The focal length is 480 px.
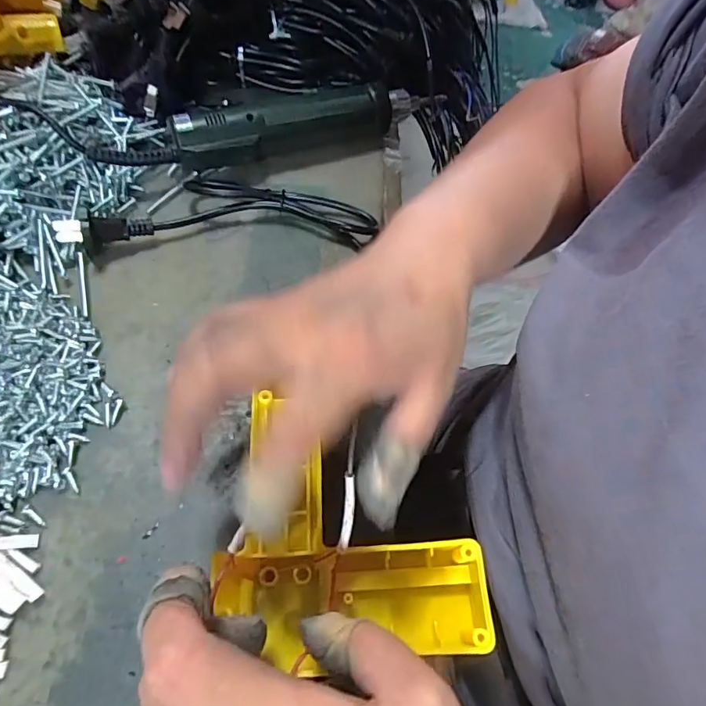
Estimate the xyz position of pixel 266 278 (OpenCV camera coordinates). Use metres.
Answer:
(-0.060, -0.052, 0.335)

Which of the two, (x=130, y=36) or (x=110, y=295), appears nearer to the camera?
(x=110, y=295)

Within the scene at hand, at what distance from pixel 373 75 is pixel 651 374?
381 mm

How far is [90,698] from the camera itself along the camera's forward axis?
0.199 metres

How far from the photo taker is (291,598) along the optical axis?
221mm

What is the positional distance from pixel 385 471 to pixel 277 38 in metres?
0.419

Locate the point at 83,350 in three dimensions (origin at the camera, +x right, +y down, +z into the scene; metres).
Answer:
(-0.160, -0.001, 0.286)

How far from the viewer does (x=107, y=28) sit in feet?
1.315

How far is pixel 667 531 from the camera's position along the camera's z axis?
0.160 metres

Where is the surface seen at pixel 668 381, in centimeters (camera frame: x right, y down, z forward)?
(11.5, 1.1, 17.4)

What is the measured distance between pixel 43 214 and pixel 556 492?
0.360m

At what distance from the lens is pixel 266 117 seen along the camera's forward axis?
1.232 ft

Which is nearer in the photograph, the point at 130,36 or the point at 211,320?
the point at 211,320

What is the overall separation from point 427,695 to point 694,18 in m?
0.301

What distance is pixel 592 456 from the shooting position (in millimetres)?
188

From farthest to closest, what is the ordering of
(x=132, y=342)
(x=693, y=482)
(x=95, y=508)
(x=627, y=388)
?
(x=132, y=342) → (x=95, y=508) → (x=627, y=388) → (x=693, y=482)

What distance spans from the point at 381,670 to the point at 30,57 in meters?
0.494

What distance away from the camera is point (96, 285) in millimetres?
324

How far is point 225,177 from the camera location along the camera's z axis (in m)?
0.390

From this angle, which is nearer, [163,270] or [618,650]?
[618,650]

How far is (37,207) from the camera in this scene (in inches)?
12.98

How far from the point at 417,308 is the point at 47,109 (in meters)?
0.341

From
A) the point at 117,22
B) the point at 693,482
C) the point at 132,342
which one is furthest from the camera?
the point at 117,22
